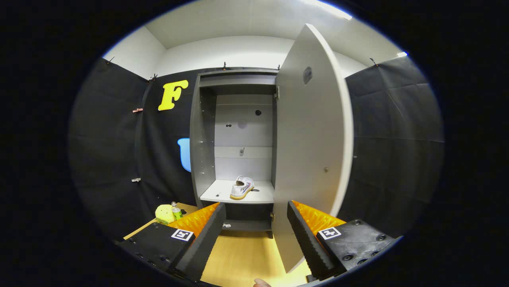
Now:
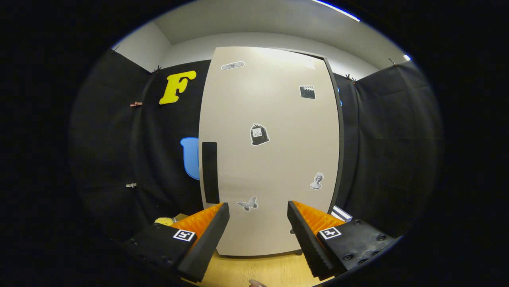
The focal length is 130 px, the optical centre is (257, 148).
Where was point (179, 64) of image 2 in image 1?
[173, 73]
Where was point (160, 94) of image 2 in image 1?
[158, 101]
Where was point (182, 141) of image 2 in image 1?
[179, 141]
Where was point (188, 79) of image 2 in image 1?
[181, 88]
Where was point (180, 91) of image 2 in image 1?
[175, 98]
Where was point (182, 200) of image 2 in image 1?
[180, 192]
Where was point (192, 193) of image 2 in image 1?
[188, 186]
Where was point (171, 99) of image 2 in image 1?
[168, 106]
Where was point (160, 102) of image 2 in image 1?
[159, 108]
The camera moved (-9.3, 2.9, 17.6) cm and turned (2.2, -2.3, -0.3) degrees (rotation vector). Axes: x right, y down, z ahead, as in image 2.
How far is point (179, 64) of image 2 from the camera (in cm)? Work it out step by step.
Same point in image 1: (173, 73)
Lens distortion: too large to triangulate
Depth by eye: about 75.2 cm
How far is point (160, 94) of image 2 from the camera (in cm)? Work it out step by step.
Same point in image 1: (158, 101)
Lens distortion: too large to triangulate
Depth by eye: about 71.4 cm
